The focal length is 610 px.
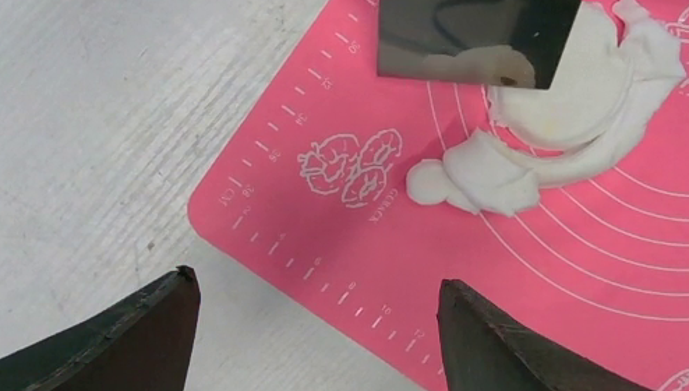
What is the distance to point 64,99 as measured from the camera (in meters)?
0.252

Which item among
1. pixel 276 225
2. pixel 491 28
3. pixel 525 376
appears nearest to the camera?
pixel 525 376

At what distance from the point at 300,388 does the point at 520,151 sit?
0.146 metres

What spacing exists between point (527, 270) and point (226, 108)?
15.4 cm

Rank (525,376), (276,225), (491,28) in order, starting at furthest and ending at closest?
(276,225)
(491,28)
(525,376)

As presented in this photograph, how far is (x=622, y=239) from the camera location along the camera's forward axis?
0.282m

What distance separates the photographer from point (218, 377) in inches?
10.55

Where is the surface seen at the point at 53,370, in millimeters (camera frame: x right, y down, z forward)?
(-41, 25, 84)

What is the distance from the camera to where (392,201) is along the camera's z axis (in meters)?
0.270

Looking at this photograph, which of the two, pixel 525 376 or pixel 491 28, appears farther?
pixel 491 28

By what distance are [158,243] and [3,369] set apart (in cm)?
17.8

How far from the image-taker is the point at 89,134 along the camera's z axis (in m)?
0.254

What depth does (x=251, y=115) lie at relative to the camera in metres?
0.260

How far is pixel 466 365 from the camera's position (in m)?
0.116

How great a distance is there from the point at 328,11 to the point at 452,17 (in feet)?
0.176

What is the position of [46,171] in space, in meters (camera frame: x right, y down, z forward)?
(-0.126, -0.010, 0.253)

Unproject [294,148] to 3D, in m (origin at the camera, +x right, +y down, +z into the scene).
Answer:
(-0.022, -0.020, 0.263)

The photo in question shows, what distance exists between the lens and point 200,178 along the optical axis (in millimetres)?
260

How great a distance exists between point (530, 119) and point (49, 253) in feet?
0.708

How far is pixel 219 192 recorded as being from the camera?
0.858 ft

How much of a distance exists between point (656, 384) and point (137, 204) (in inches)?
10.18

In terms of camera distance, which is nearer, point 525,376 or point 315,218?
point 525,376

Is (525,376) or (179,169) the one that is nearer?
(525,376)
